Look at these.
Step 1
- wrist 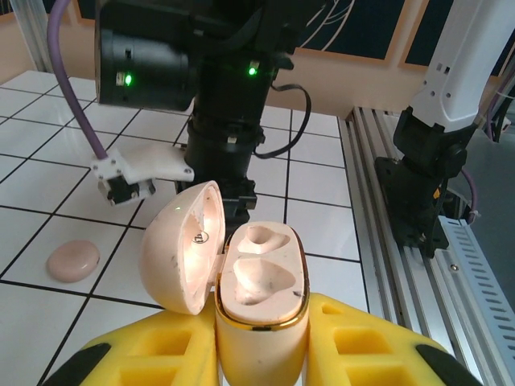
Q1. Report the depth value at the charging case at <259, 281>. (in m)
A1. 0.082 m.

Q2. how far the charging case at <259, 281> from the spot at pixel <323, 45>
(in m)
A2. 0.686 m.

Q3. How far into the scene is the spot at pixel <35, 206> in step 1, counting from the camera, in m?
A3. 0.414 m.

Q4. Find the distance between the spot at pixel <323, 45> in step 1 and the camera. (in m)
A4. 0.664 m.

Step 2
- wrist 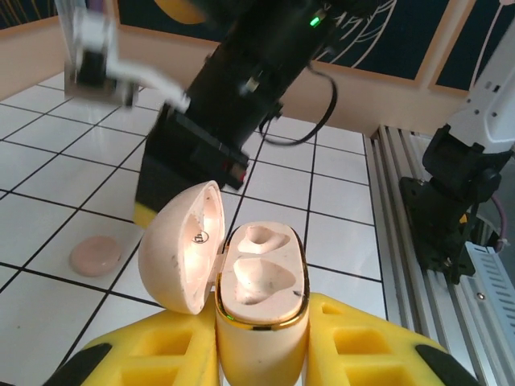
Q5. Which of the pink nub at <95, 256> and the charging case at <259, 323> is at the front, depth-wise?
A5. The charging case.

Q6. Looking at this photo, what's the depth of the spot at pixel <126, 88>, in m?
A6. 0.198 m.

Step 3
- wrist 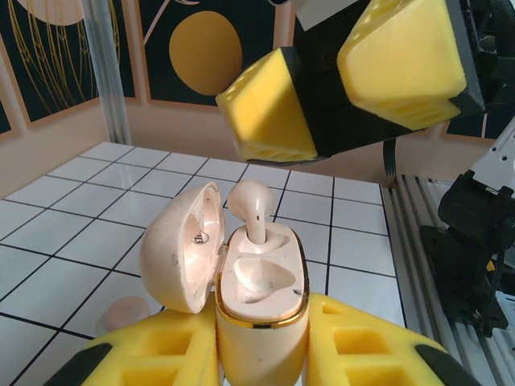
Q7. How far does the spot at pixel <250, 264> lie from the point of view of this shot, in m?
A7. 0.085 m.

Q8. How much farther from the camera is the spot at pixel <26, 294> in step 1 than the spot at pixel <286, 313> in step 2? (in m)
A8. 0.259 m.

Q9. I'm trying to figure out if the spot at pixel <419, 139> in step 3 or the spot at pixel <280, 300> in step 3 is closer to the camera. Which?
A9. The spot at pixel <280, 300> in step 3.

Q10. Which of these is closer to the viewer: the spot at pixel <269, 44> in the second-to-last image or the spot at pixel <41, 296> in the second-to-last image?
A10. The spot at pixel <269, 44> in the second-to-last image.

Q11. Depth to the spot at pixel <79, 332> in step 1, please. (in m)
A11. 0.302 m.

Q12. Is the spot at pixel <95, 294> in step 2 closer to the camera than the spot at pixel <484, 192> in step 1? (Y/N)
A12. Y.

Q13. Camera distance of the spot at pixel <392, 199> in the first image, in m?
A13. 0.484 m.

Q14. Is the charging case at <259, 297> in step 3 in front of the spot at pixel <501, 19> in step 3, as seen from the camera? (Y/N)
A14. Y.

